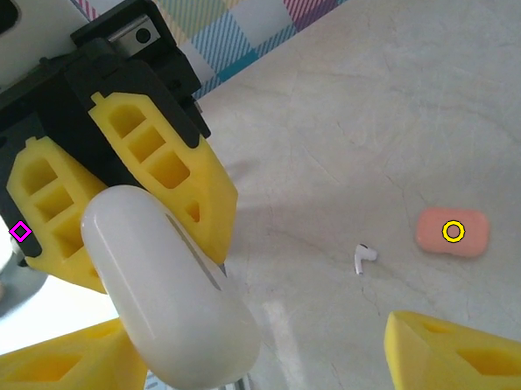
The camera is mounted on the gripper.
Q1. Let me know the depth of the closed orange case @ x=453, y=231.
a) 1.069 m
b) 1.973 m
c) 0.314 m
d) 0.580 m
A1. c

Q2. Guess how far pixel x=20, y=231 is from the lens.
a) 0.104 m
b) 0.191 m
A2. a

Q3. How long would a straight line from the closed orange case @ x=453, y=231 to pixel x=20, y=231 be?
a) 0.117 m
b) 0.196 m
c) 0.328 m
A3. c

